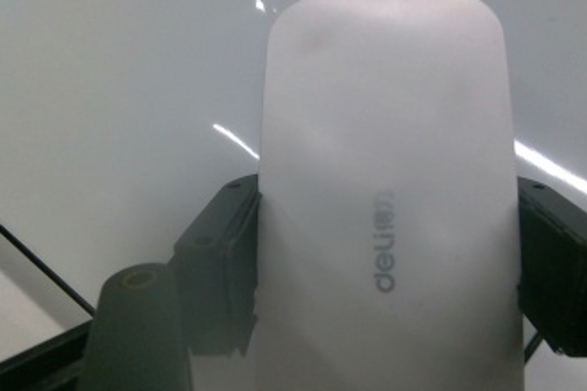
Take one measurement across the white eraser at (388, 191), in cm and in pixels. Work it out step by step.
True span ≈ 5.6 cm
Edges: (260, 191), (514, 191)
Span in pixels = 514 − 260 = 254 px
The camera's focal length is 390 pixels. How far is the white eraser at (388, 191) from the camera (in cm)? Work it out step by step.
Depth = focal length × true span ÷ span in pixels = 390 × 5.6 ÷ 254 = 8.6 cm
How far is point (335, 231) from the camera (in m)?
0.084
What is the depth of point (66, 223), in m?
0.168
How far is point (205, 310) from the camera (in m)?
0.068
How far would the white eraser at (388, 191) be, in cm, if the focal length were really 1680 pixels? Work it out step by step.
Depth = focal length × true span ÷ span in pixels = 1680 × 5.6 ÷ 254 = 37.0 cm
